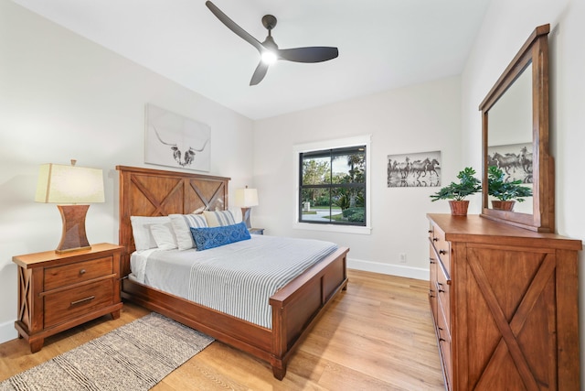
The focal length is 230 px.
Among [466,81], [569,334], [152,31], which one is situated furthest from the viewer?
[466,81]

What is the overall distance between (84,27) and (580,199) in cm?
381

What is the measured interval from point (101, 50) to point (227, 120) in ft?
6.19

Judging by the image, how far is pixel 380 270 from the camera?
3527 millimetres

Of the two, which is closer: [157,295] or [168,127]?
[157,295]

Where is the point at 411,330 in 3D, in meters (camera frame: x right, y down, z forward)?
(1.09, 1.22, 2.06)

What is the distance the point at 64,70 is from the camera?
2219 millimetres

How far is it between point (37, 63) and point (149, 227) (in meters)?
1.79

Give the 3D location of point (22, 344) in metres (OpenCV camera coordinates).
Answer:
(-2.20, 1.22, 1.85)

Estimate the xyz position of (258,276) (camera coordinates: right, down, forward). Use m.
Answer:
(-0.26, 0.62, 1.73)

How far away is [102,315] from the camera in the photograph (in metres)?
2.17

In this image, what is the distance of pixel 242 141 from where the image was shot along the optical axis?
14.7 feet

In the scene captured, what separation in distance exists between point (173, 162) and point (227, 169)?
3.49ft

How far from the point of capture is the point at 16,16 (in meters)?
1.94

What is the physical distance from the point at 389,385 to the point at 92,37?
13.2ft

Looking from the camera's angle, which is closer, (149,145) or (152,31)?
(152,31)

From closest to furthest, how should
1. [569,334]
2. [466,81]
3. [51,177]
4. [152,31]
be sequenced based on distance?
[569,334]
[51,177]
[152,31]
[466,81]

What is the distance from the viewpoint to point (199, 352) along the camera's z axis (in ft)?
5.81

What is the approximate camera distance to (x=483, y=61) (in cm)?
211

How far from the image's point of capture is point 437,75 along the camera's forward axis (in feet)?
10.1

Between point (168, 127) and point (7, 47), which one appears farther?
point (168, 127)

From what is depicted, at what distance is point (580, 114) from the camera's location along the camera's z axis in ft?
3.10

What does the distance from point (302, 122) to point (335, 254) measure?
2.64m
